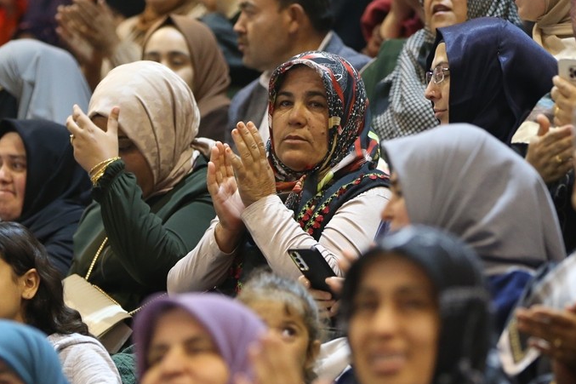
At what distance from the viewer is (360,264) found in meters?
5.22

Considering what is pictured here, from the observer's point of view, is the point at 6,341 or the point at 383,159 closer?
the point at 6,341

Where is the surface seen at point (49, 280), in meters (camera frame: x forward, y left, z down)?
(8.53, 0.65, 0.24)

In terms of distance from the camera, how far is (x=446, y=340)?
5006 mm

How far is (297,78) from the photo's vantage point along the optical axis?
8.58 metres

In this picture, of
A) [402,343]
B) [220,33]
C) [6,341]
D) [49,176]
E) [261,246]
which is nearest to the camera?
[402,343]

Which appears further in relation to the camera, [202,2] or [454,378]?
[202,2]

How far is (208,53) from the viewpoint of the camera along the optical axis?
11712mm

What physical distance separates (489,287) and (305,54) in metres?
2.55

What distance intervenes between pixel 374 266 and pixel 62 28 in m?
8.52

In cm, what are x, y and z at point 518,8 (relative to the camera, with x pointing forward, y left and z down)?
(968, -71, -56)

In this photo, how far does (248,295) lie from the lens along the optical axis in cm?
695

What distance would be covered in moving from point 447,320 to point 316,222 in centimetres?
319

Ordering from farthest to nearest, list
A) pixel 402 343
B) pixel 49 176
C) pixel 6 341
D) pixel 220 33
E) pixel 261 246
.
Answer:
pixel 220 33 → pixel 49 176 → pixel 261 246 → pixel 6 341 → pixel 402 343

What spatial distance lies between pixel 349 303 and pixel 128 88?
4660 millimetres

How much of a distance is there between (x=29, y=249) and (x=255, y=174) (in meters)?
0.86

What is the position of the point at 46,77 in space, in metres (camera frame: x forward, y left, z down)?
(12.67, 0.97, -0.46)

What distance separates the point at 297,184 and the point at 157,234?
0.57 meters

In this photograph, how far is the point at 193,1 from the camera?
530 inches

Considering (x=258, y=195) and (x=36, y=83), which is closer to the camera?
(x=258, y=195)

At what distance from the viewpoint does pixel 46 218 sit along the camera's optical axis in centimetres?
1053

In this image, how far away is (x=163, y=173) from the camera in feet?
32.4

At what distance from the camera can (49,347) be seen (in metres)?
6.36
